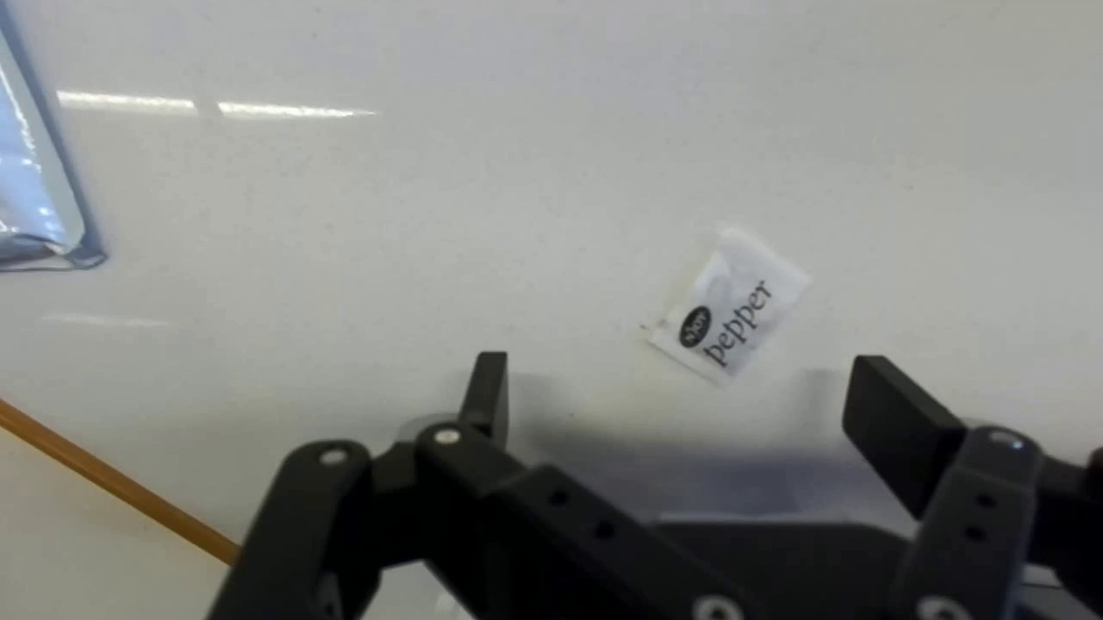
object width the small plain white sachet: 2.6 cm
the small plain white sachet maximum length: 3.9 cm
